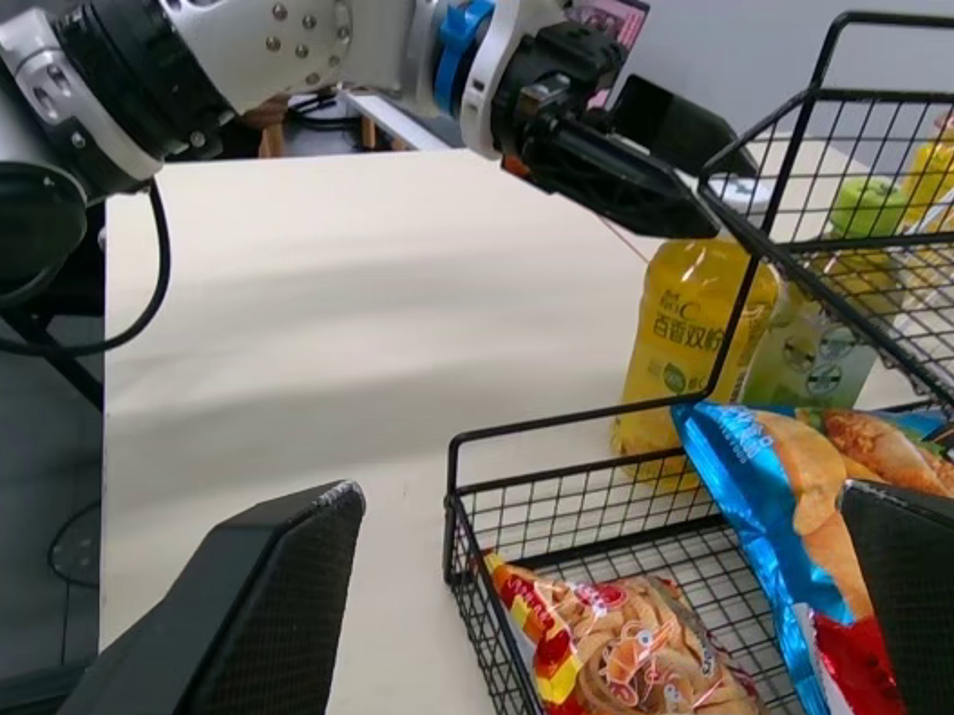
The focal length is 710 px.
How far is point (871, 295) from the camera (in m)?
0.347
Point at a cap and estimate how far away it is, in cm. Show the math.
Pixel: (868, 207)
Opposite edges: (831, 208), (906, 208)
Size in pixels = 906 - 831 = 75 px
True size ≈ 3.4 cm
Depth = focal length × true size / size in pixels = 710 × 3.4 / 75 = 32.2 cm
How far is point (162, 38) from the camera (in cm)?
25.9
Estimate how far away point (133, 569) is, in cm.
33.2
